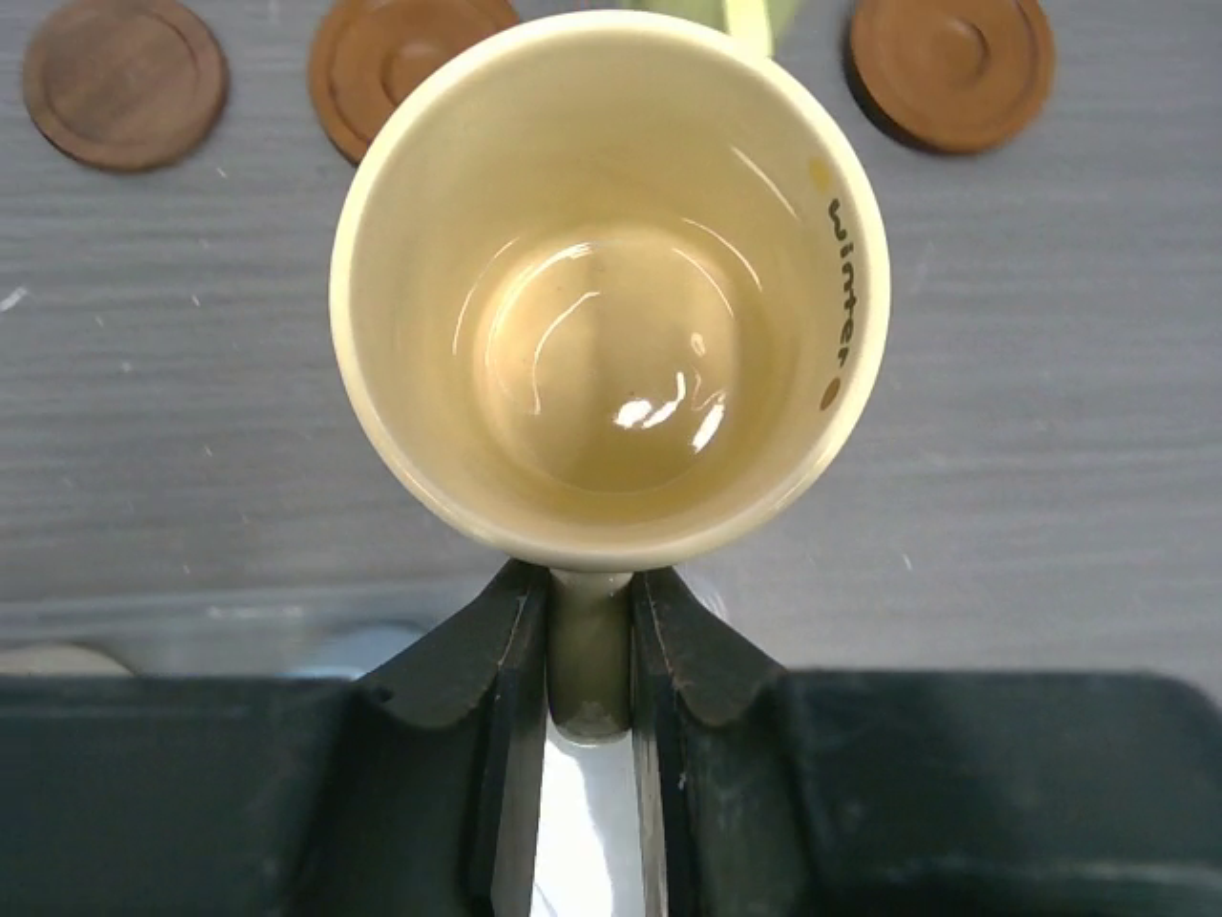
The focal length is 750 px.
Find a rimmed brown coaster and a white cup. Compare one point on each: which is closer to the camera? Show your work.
Rimmed brown coaster: pixel (375, 52), depth: about 35.6 cm
White cup: pixel (613, 276), depth: about 14.0 cm
Comparison: 14.0 < 35.6
Closer: white cup
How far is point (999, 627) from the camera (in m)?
0.358
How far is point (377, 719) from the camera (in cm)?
4.1
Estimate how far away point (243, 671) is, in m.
0.326
